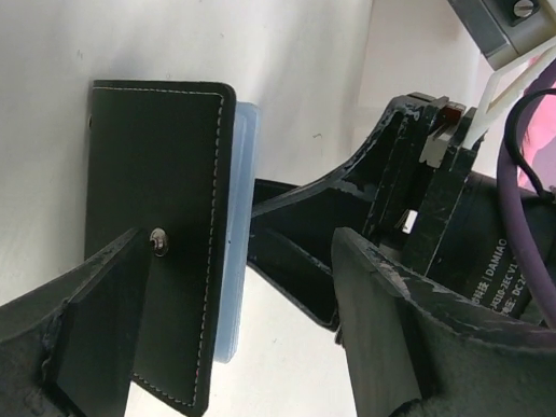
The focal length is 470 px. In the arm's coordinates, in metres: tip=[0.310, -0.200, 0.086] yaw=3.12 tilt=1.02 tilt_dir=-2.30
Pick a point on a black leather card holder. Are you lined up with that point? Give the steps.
Black leather card holder: at (161, 122)
Going straight down, the gripper lands at: (112, 203)
Offset right in the picture ≈ -0.010 m, ignoring height (the point only appears right of the landing spot because of the viewpoint)
Offset up in the picture ≈ 0.037 m
Picture right, in the arm's axes = (cos(yaw), sin(yaw)) = (cos(3.12), sin(3.12)) = (-1.000, 0.022)
Picture up, in the arm's axes = (-sin(yaw), cos(yaw)) = (-0.022, -1.000)
Move = offset right × picture right + offset up × picture up = -0.010 × (-1.000, 0.022) + 0.037 × (-0.022, -1.000) = (0.009, -0.037) m
New position = tip + move = (0.310, -0.200) + (0.009, -0.037) = (0.319, -0.237) m
Distance to move = √(0.009² + (-0.037)²) = 0.038 m
Lined up (within 0.02 m)? 0.038 ≥ 0.02, so no
